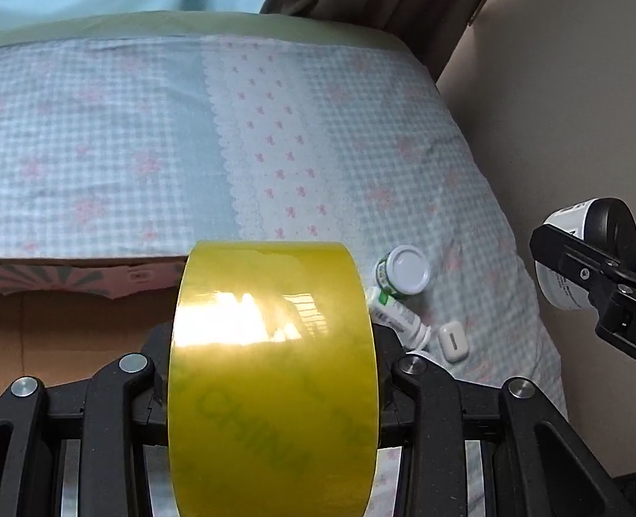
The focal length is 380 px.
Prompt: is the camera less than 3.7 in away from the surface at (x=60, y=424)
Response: Yes.

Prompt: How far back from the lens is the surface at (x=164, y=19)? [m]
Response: Around 0.558 m.

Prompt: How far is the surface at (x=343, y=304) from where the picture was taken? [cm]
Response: Its depth is about 8.6 cm.

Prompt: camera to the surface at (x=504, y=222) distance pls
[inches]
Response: Roughly 27.0 in.

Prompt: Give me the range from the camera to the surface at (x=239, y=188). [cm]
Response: I'd say 50.5 cm.

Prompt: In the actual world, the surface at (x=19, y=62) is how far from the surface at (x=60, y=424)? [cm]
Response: My estimate is 67.5 cm.

